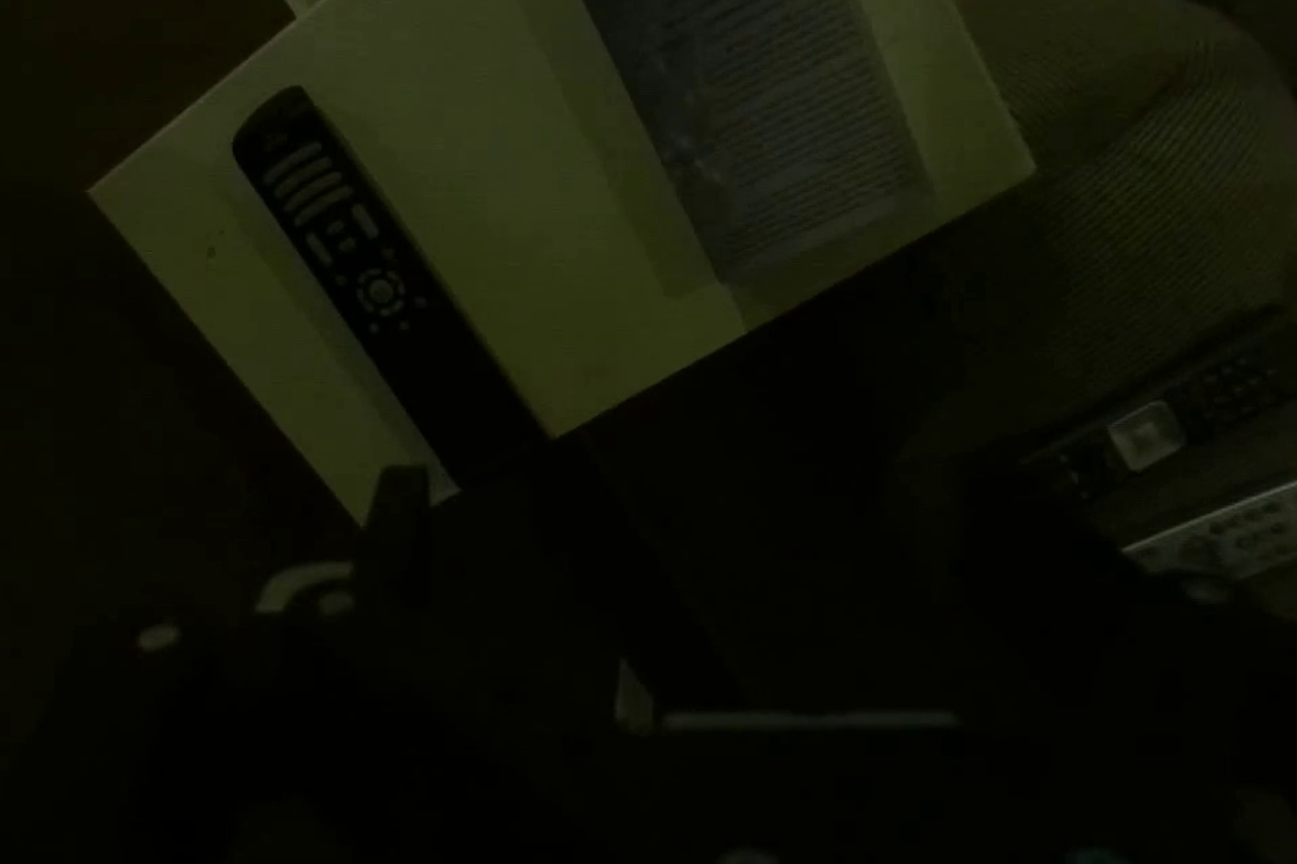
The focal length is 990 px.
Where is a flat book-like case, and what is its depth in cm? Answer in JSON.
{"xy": [753, 92], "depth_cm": 44.1}
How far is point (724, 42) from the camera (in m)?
0.43
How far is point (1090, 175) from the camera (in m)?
0.56
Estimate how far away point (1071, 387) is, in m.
0.57
